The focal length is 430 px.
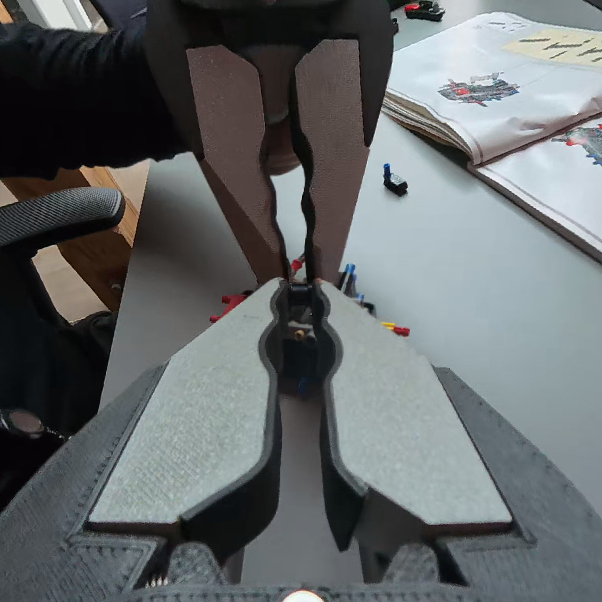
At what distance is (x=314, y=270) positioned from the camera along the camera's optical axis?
15.9cm

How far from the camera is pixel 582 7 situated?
0.465 meters

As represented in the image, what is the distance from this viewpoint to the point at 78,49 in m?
0.333

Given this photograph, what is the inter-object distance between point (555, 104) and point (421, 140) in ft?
0.326

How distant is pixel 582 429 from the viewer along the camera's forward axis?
0.594 ft

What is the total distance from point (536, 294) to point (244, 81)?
0.604 ft

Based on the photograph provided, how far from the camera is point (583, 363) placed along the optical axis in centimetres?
20.1

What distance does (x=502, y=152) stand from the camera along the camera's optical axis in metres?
0.320

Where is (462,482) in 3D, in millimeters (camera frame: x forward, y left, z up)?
(69, -27, -30)

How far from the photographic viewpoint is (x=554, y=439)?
18.1 centimetres

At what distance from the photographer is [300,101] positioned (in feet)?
0.532

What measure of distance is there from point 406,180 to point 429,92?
0.420 feet

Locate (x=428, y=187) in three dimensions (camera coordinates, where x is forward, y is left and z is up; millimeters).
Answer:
(325, -97, 83)

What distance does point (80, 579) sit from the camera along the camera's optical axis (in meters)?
0.055

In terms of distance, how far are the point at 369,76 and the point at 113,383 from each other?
0.732ft

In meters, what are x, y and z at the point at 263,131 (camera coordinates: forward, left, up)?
(0.160, 0.013, 0.061)

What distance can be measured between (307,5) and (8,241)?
1.408 ft
